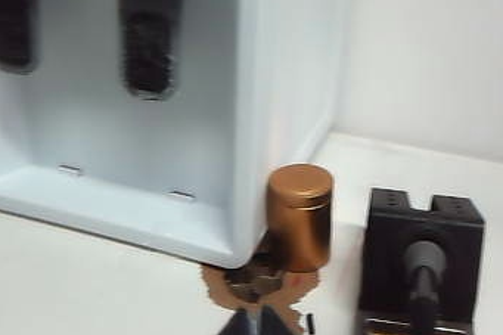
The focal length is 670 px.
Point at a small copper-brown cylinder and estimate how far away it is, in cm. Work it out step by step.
Pixel: (300, 188)
Opposite edges: (300, 164), (300, 270)
Size in pixels = 270 − 164 = 106 px
Actual size ≈ 7.6 cm
Depth = focal length × actual size / size in pixels = 670 × 7.6 / 106 = 48.0 cm
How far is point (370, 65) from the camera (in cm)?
63.4
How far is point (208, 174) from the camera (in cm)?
50.3
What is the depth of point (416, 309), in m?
0.306
